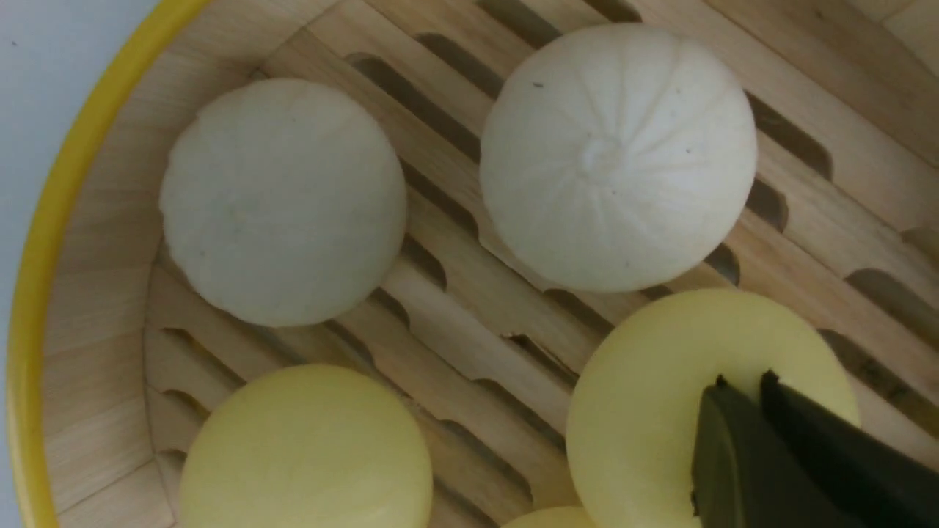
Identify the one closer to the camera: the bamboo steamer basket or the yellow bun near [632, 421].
the yellow bun
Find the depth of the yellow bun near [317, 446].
roughly 13.9 centimeters
